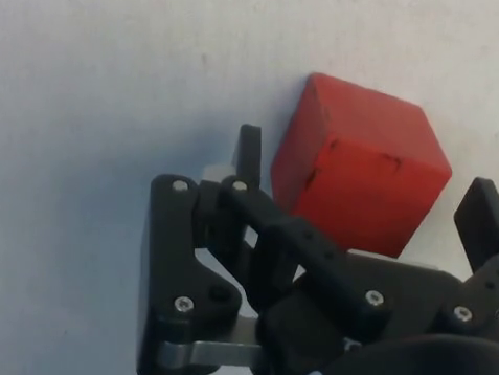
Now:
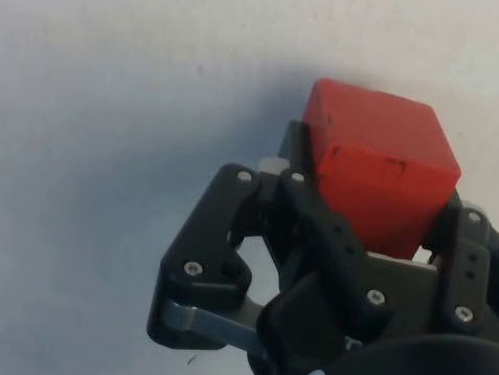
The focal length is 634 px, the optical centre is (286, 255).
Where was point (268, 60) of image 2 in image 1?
[283, 49]
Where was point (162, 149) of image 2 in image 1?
[160, 148]
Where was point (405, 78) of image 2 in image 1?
[438, 72]
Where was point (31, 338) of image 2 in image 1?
[13, 353]
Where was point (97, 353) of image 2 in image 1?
[85, 369]
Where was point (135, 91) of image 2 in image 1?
[130, 82]
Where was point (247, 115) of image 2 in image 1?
[257, 112]
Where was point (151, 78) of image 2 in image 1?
[148, 67]
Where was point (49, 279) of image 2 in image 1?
[32, 289]
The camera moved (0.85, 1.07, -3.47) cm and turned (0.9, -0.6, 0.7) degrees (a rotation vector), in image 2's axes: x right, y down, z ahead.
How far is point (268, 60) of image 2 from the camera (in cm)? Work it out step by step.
Same point in image 1: (283, 49)
Lens distortion: small
With the camera's turn undone = (283, 49) rotated by (-0.9, 0.6, -0.7) degrees = (287, 60)
Disparity in x = 287 - 268 = 19 px
Pixels from centre = 287 - 286 = 1 px
Depth = (focal length * move right - pixels from centre * move ahead) / disparity = (634 * 0.85 - 1 * (-3.47)) / 19 = (538.9 - (-3.47)) / 19 = 542.37 / 19 = 28.5 cm
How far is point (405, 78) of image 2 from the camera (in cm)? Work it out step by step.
Same point in image 1: (438, 72)
Lens distortion: small
With the camera's turn undone = (438, 72) rotated by (-0.9, 0.6, -0.7) degrees = (442, 80)
Disparity in x = 442 - 405 = 37 px
Pixels from centre = 442 - 286 = 156 px
Depth = (focal length * move right - pixels from centre * move ahead) / disparity = (634 * 0.85 - 156 * (-3.47)) / 37 = (538.9 - (-541.32)) / 37 = 1080.22 / 37 = 29.2 cm
